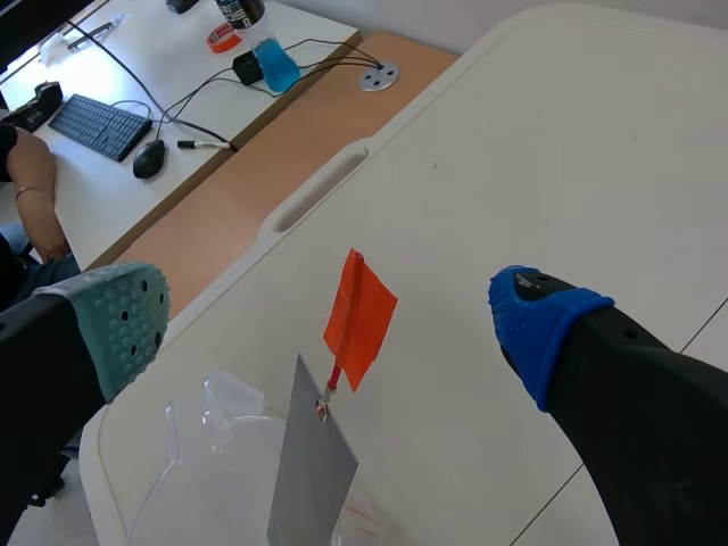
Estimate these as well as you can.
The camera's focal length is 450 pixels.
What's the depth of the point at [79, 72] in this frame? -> 126.9 cm
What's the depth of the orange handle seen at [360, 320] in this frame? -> 11.3 cm
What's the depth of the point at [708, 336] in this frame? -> 22.4 cm
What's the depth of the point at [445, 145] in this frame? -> 35.1 cm
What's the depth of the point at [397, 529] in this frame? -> 22.9 cm
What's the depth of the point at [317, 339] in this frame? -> 30.4 cm
